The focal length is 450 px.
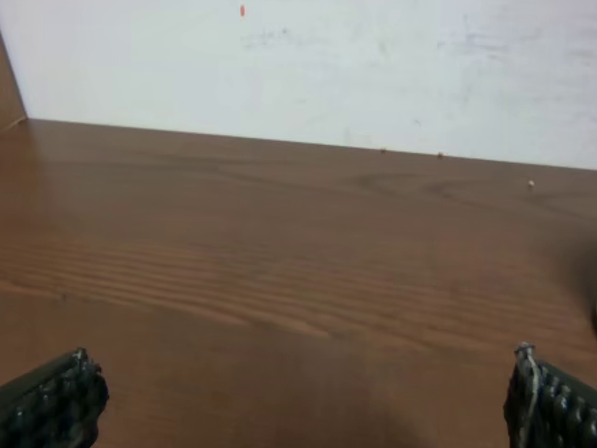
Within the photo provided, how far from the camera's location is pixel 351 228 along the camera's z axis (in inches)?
17.31

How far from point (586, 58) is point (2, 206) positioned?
0.66m

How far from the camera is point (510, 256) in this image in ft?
1.32

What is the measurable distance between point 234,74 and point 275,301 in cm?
35.7

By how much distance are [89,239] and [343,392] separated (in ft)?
0.91

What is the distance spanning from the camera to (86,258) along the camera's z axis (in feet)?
1.29

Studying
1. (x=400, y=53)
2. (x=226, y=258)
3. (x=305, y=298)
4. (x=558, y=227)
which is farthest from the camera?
(x=400, y=53)

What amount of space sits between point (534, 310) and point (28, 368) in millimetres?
369

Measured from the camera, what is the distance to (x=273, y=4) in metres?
0.53

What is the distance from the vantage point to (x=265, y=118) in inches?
24.04

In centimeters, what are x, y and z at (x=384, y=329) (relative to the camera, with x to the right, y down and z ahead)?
(6.4, 7.8, 32.5)

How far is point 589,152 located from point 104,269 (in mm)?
581

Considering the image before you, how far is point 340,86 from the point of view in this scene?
0.57m

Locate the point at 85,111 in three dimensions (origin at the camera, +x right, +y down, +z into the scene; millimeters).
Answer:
(-312, -165, 657)

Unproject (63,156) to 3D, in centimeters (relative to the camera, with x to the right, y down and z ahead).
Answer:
(-30.0, -8.6, 57.3)

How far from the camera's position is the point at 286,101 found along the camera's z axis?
0.59m

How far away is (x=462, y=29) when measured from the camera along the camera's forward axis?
1.667ft

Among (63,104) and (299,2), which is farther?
(63,104)

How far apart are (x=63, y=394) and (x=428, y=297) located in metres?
0.31

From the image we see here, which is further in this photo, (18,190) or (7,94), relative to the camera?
(7,94)

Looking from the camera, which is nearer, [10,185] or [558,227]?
[558,227]

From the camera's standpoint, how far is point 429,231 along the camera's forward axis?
1.434 feet

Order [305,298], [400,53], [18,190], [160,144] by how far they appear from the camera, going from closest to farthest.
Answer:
[305,298]
[18,190]
[400,53]
[160,144]
